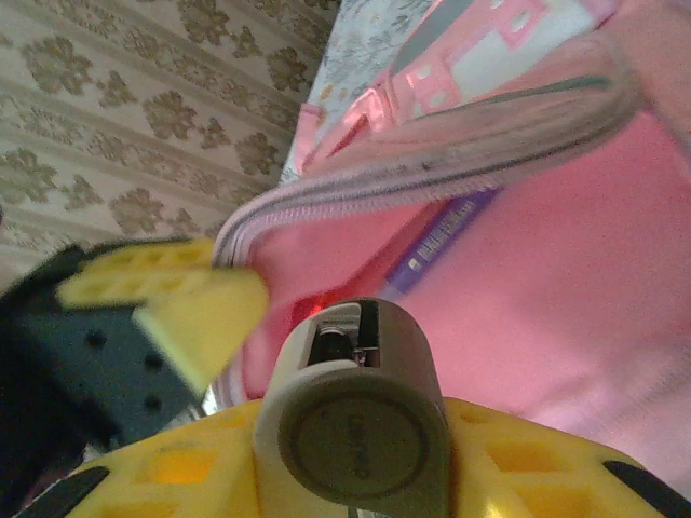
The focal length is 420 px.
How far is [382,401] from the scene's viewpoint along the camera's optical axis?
0.064 m

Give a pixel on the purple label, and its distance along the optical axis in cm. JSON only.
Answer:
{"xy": [443, 232], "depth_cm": 20.5}

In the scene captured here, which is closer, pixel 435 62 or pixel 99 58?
pixel 435 62

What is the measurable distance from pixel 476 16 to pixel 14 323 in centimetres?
28.1

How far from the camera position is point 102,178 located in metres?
0.551

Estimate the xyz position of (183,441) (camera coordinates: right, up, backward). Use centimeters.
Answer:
(-2.9, -3.2, -7.2)

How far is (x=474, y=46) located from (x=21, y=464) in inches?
11.20

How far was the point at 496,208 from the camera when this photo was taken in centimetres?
19.5

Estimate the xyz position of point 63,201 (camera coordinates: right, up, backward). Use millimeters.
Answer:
(-364, 73, -531)

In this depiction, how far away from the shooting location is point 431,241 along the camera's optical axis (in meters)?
0.207

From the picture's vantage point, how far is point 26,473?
0.125 m

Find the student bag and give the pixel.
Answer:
(561, 281)

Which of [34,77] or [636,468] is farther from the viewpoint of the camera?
[34,77]

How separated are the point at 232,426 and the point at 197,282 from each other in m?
0.065

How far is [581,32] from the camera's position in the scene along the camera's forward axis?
0.651 feet

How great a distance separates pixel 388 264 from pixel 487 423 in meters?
0.136

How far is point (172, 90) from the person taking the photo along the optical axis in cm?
57.6

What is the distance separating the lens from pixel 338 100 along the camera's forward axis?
551 millimetres

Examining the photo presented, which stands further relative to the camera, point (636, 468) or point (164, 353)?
point (164, 353)
